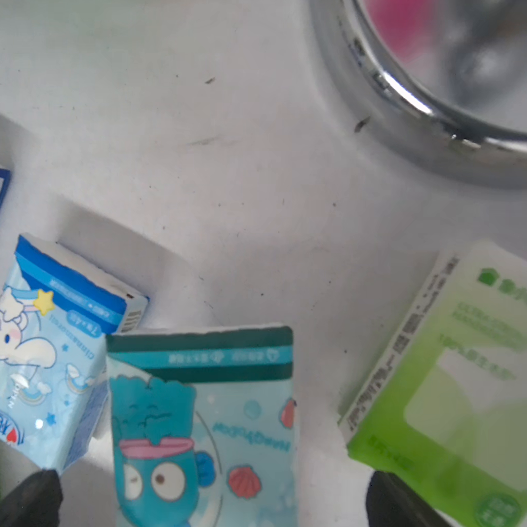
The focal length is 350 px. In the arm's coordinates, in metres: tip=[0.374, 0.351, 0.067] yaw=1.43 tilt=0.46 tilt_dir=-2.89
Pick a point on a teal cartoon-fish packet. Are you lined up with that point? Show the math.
Teal cartoon-fish packet: pixel (202, 440)
Going straight down, the gripper lands at: (215, 491)
Error right in the picture: about -0.002 m
Error up in the picture: about 0.015 m
Picture right, in the arm's axes = (cos(yaw), sin(yaw)) = (cos(1.43), sin(1.43)) = (0.140, 0.990)
Picture up, in the arm's axes = (-sin(yaw), cos(yaw)) = (-0.990, 0.140)
Move = error right * picture right + error up * picture up = -0.002 * (0.140, 0.990) + 0.015 * (-0.990, 0.140) = (-0.015, 0.000) m
New position = tip + move = (0.374, 0.351) + (-0.015, 0.000) = (0.359, 0.351) m
Distance to move = sqrt((-0.015)^2 + 0.000^2) = 0.015 m
Lined up (within 0.02 m)? 0.015 < 0.02, so yes
